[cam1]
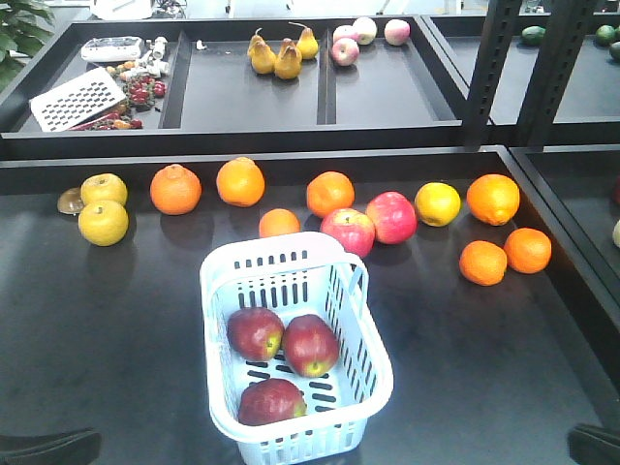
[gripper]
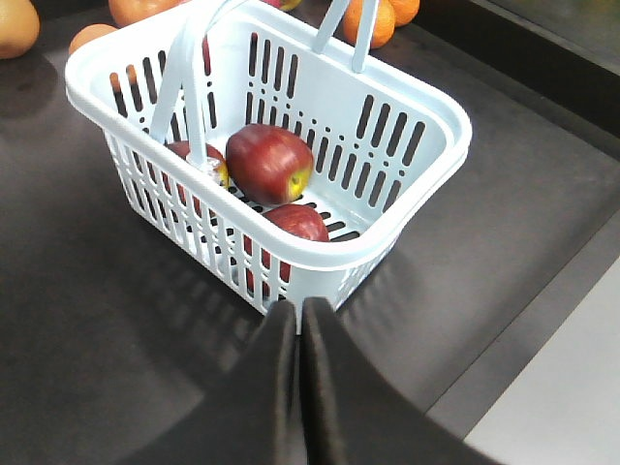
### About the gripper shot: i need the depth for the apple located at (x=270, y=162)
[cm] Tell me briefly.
From the lens, the apple located at (x=270, y=162) is about 43.1 cm away.

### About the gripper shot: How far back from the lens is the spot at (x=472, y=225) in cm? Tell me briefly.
The spot at (x=472, y=225) lies at roughly 48.9 cm from the camera.

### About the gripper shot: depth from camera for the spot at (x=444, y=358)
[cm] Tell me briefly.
Seen from the camera, the spot at (x=444, y=358) lies at a depth of 39.1 cm.

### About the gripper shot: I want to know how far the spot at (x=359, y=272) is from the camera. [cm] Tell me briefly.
The distance between the lens and the spot at (x=359, y=272) is 36.6 cm.

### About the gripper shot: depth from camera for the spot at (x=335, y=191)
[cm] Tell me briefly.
The estimated depth of the spot at (x=335, y=191) from the camera is 48.3 cm.

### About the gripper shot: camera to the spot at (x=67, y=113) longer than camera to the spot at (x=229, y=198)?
Yes.

